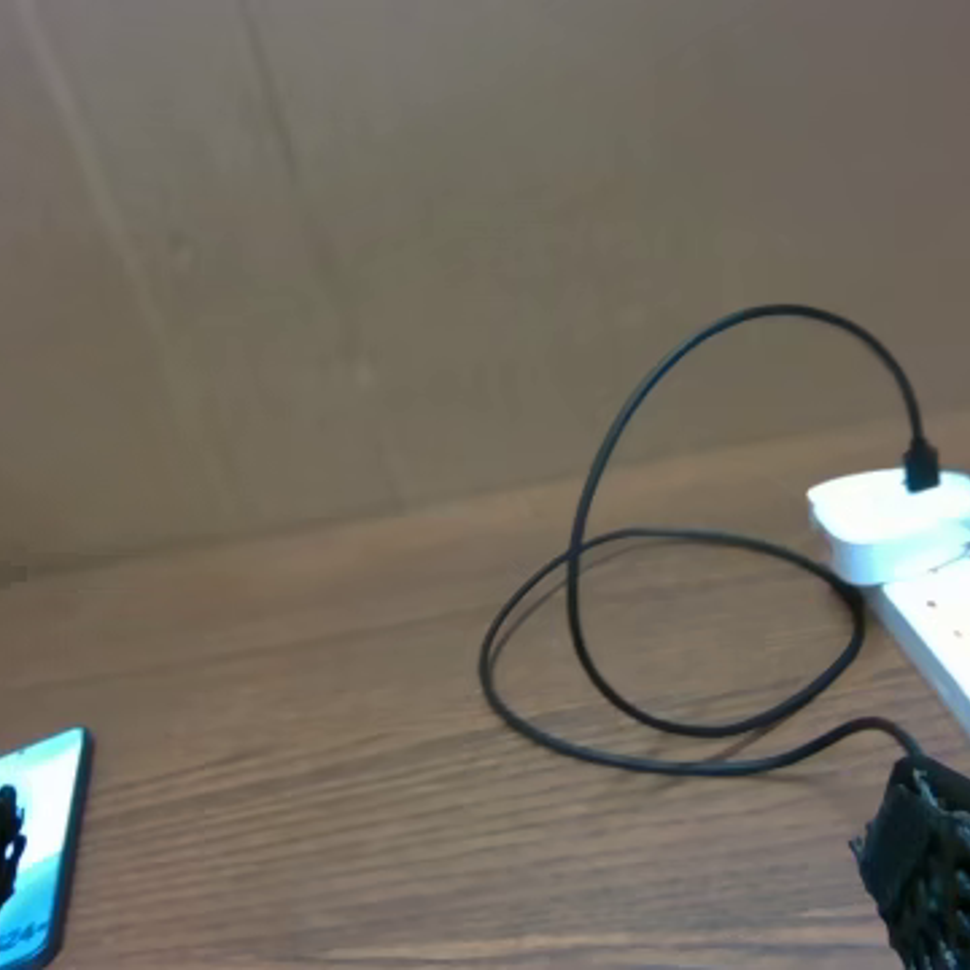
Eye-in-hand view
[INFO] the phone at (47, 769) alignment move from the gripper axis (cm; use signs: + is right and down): -22.1, 26.2
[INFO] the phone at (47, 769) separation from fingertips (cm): 44.6
